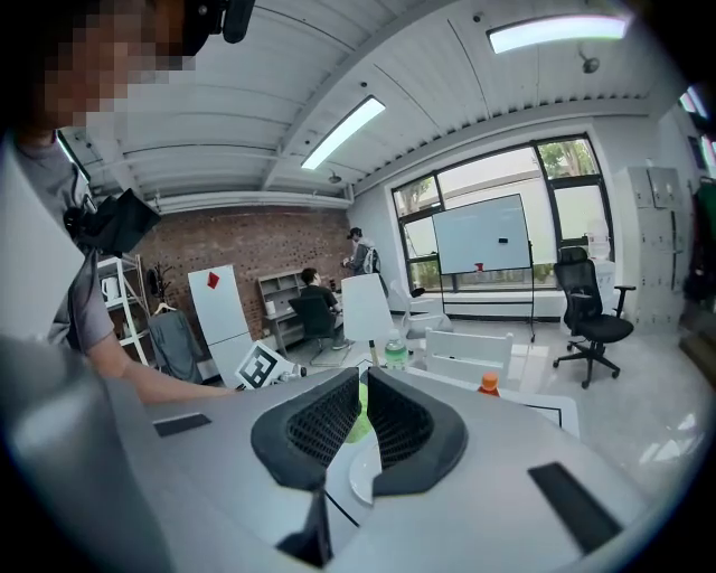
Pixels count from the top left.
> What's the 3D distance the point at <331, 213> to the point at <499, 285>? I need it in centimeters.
357.5 cm
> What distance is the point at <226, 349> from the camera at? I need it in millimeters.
1629 mm
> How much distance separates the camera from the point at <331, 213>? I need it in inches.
140.8 in
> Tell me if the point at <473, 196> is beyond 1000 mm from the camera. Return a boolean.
true
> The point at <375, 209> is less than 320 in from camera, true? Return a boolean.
true
